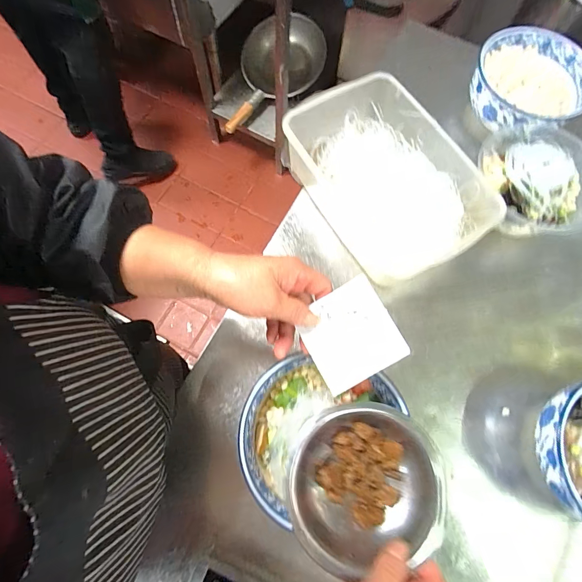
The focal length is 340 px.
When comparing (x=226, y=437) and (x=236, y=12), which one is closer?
(x=226, y=437)

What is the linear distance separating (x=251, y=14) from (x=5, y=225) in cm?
134.2

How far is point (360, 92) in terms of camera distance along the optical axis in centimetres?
51.2

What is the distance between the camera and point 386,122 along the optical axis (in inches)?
21.05

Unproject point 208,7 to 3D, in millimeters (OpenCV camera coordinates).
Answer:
(-261, -902, 1089)

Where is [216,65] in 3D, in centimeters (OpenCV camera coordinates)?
(-27.0, -82.1, 124.8)

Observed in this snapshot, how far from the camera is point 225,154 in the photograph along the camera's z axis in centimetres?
142.6

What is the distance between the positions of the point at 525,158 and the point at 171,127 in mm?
1385

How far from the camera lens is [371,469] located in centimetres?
31.2

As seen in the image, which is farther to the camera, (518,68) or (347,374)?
(518,68)

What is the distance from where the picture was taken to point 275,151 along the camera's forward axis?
4.402ft

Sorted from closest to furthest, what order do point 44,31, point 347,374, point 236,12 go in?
point 347,374 → point 44,31 → point 236,12

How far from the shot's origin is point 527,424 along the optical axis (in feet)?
1.43

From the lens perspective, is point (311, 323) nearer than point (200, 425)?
Yes

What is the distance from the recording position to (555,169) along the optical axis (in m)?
0.47

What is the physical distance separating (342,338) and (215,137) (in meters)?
1.37

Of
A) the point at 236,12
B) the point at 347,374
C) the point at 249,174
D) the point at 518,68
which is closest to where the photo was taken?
the point at 347,374

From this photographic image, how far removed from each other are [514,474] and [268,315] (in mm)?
390

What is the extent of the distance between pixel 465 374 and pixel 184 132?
4.662ft

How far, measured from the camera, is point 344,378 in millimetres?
303

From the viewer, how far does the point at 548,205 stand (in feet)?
1.53

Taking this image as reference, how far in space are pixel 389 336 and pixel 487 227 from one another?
236mm

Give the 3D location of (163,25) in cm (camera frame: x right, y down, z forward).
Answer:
(-42.7, -88.9, 114.9)
